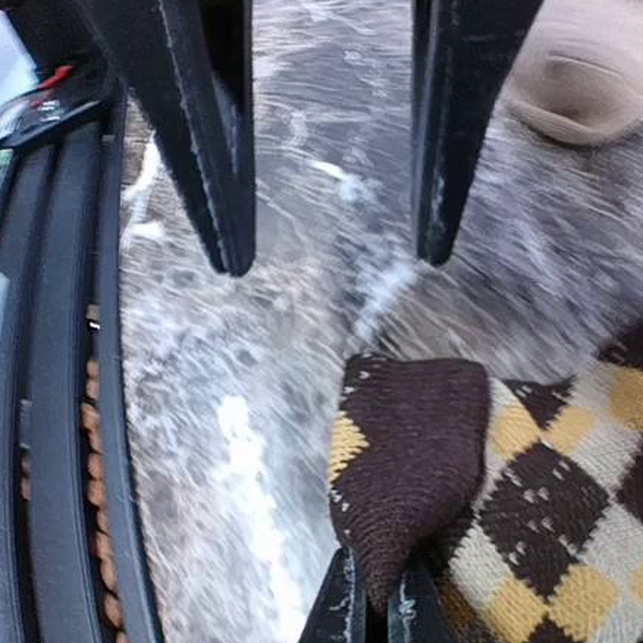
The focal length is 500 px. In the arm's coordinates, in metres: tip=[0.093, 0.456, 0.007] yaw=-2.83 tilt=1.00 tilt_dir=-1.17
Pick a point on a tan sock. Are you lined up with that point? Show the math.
Tan sock: at (599, 62)
Spot straight below the gripper: (376, 569)
Offset right in the image ≈ 0.077 m
Offset up in the image ≈ 0.139 m
Image right, in the arm's axes = (cos(yaw), sin(yaw)) = (cos(-2.83), sin(-2.83)) = (-0.952, -0.307)
Image up, in the arm's axes = (-sin(yaw), cos(yaw)) = (0.307, -0.952)
Move = offset right * image right + offset up * image up = 0.077 * (-0.952, -0.307) + 0.139 * (0.307, -0.952) = (-0.031, -0.156) m
Target = tip + move = (0.093, 0.456) + (-0.031, -0.156) = (0.062, 0.300) m
Distance to move = sqrt((-0.031)^2 + (-0.156)^2) = 0.159 m
Lined up (within 0.02 m)? 0.159 >= 0.02, so no
